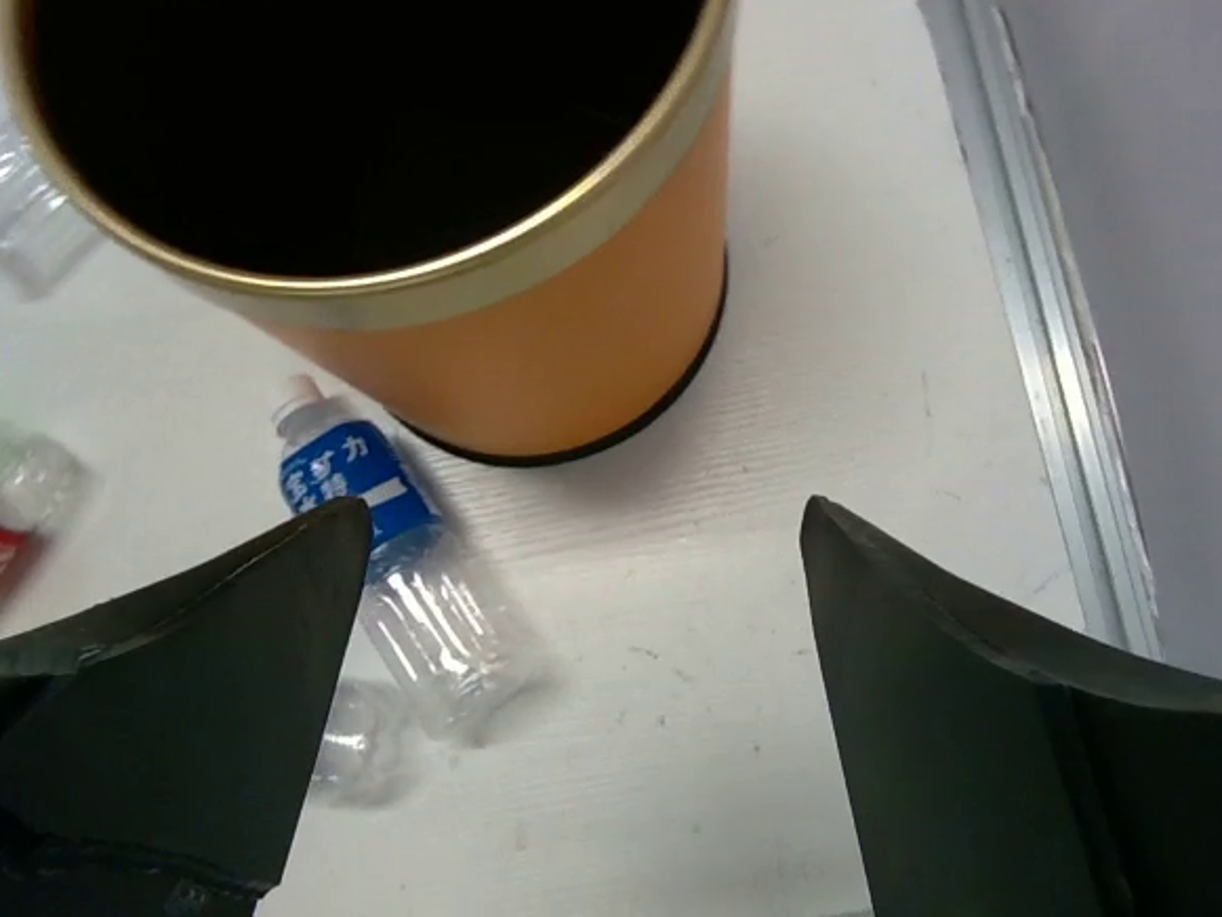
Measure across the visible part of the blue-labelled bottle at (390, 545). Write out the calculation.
Real span ≈ 22.1 cm
Endpoints: (292, 380), (491, 712)
Apparent span = sqrt((491 - 292)^2 + (712 - 380)^2) = 387 px
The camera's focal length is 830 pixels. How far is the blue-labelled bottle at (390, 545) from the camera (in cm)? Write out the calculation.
Depth = focal length * real span / apparent span = 830 * 22.1 / 387 = 47.4 cm
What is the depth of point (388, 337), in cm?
23.4
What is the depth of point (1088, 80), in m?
0.46
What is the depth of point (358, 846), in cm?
43.9
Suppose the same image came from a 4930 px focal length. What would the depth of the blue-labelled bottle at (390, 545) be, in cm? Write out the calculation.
Depth = focal length * real span / apparent span = 4930 * 22.1 / 387 = 281.5 cm
